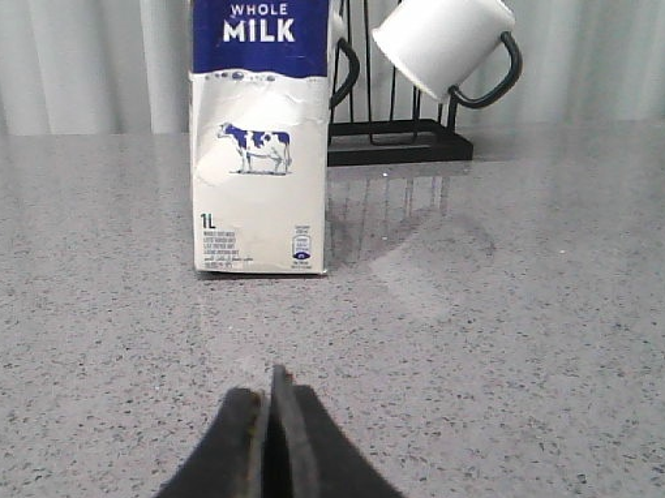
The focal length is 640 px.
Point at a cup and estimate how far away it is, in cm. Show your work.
Pixel: (437, 39)
Edges: (384, 54), (520, 54)
Apparent span = 520 - 384 = 136 px
Physical span: about 11.0 cm
Distance from the camera = focal length * physical span / apparent span = 640 * 11.0 / 136 = 51.8 cm
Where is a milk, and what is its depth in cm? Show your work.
Pixel: (260, 52)
Edges: (191, 136), (326, 136)
Apparent span = 326 - 191 = 135 px
Physical span: about 7.1 cm
Distance from the camera = focal length * physical span / apparent span = 640 * 7.1 / 135 = 33.7 cm
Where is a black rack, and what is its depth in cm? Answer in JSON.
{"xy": [367, 140], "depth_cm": 68.0}
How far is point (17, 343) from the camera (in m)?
0.31
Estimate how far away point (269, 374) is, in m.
0.28
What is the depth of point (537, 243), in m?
0.41
